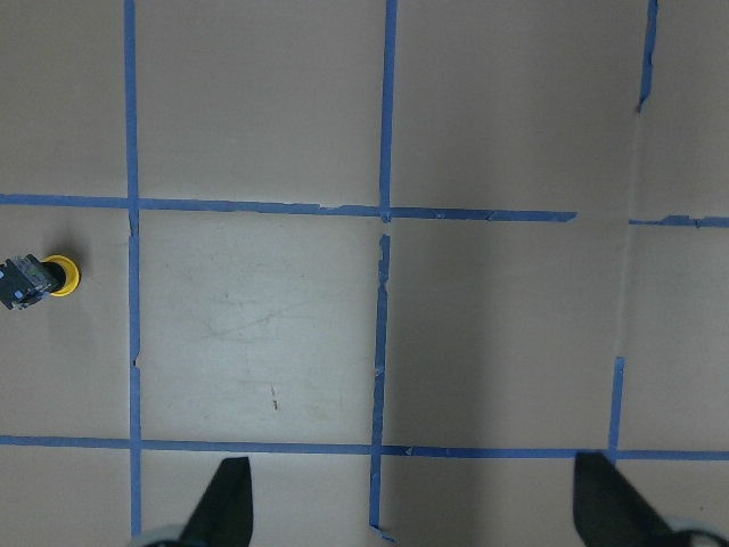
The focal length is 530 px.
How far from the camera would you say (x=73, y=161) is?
0.496 meters

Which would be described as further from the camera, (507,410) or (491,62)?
(507,410)

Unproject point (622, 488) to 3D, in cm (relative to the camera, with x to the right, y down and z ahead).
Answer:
(5.9, 4.9, 12.2)

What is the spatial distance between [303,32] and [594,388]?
1.457 ft

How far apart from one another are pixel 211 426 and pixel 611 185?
45.7 cm

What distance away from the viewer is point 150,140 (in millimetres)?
495

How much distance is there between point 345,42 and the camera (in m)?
0.488

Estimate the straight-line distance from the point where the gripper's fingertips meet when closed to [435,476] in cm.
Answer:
40.9

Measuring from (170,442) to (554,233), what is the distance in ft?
1.417

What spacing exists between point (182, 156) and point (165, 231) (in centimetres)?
7.3

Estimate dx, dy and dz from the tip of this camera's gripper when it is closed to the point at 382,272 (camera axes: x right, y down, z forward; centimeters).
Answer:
(0.2, -6.0, 35.3)

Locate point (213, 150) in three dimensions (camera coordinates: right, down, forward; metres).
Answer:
(-0.145, -0.117, 0.497)

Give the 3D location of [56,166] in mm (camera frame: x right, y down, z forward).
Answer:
(-293, -102, 496)

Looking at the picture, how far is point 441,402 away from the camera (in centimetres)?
52.9

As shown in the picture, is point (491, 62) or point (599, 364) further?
point (599, 364)

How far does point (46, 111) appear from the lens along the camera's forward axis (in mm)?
490

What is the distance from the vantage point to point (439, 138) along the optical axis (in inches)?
19.69

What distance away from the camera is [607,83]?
49.8cm

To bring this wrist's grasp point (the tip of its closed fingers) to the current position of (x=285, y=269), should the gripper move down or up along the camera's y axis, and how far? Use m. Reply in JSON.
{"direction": "up", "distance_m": 0.063}

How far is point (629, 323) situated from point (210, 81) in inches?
18.34

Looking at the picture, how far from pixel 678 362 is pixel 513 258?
0.200 meters

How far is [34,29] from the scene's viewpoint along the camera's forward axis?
1.580 feet

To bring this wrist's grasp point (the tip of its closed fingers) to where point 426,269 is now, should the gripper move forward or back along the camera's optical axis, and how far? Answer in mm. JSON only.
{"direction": "forward", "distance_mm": 353}

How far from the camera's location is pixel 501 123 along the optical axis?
50.0 cm
